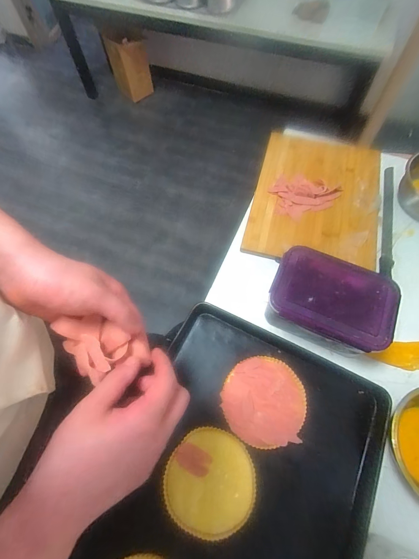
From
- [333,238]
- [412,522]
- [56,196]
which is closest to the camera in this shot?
[412,522]

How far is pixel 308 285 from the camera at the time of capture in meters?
0.507

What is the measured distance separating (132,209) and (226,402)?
159.9 cm

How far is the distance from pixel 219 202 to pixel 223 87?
117.8cm

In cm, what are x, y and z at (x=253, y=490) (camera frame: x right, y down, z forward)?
(7.0, 33.5, 45.0)

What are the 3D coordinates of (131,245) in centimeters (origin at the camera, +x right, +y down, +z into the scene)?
(-48.3, -21.0, 174.5)

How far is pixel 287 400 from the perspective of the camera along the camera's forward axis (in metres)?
0.506

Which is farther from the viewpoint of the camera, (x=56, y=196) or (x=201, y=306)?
(x=56, y=196)

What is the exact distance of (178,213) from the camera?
1.844 meters

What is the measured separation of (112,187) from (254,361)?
1.733m

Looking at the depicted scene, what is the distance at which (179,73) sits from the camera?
2410 mm

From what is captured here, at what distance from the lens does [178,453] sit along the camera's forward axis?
476mm

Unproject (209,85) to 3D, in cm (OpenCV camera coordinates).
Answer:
(-0.2, -162.3, 236.6)

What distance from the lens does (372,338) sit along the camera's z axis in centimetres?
46.1

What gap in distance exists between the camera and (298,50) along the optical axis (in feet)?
5.429

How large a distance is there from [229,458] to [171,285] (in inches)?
46.60

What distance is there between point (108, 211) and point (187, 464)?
1692 millimetres

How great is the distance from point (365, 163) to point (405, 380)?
53.5 cm

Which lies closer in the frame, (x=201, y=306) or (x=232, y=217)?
(x=201, y=306)

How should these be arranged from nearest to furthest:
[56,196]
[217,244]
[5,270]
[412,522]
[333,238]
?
[5,270], [412,522], [333,238], [217,244], [56,196]

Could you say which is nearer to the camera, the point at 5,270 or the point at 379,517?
the point at 5,270

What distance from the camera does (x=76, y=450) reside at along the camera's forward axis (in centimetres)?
22.7

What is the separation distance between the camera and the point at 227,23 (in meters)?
1.546
